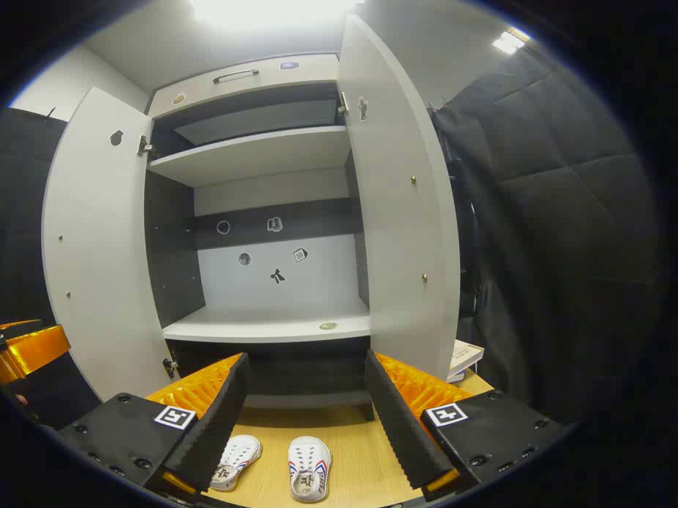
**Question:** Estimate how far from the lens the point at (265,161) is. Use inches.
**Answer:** 22.0 inches

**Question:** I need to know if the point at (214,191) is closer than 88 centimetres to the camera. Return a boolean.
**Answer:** true

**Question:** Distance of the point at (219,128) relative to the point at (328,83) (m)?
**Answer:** 0.358 metres

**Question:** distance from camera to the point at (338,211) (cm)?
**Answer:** 70.2 centimetres

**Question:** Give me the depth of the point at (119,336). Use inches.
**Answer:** 10.1 inches

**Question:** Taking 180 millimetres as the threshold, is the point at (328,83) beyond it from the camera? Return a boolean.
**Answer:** true

